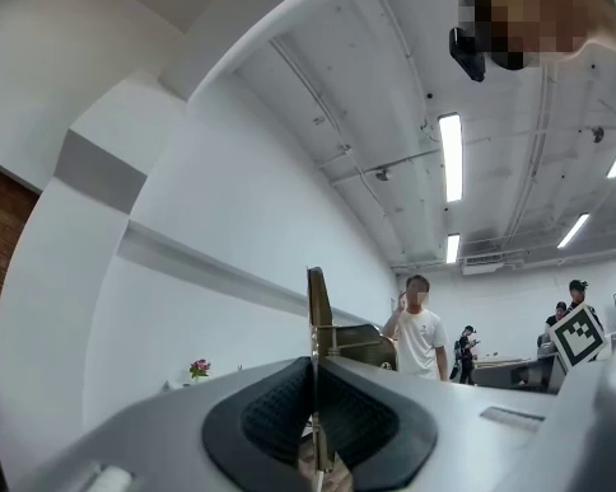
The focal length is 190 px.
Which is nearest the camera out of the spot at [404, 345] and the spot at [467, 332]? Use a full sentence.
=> Between the spot at [404, 345] and the spot at [467, 332], the lens is nearest to the spot at [404, 345].
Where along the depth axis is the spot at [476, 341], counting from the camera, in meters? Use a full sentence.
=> The scene depth at the spot at [476, 341] is 3.19 m.
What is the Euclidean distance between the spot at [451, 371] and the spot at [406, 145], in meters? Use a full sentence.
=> The direct distance between the spot at [451, 371] and the spot at [406, 145] works out to 4.57 m.
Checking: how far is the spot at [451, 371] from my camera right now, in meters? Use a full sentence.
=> The distance between the lens and the spot at [451, 371] is 3.10 m.
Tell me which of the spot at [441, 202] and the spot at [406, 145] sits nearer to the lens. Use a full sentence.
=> In the depth comparison of the spot at [441, 202] and the spot at [406, 145], the closer one is the spot at [406, 145].
